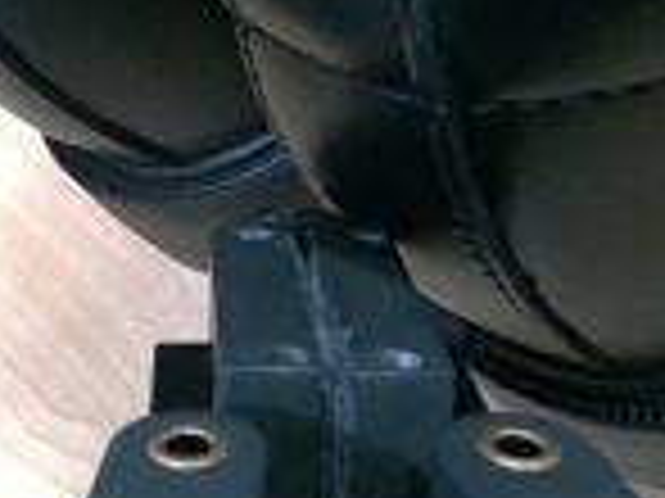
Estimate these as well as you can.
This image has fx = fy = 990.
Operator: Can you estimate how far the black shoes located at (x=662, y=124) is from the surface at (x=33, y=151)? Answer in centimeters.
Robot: About 34 cm.
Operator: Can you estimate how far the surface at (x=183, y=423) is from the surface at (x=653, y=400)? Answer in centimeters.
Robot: About 7 cm.
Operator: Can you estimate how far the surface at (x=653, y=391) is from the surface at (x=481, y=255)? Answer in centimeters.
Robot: About 4 cm.
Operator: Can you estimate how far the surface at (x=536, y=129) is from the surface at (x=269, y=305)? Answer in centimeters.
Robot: About 3 cm.
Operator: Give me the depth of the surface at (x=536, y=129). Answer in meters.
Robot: 0.09 m or so.
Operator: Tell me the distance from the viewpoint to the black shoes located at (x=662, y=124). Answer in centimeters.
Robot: About 9 cm.
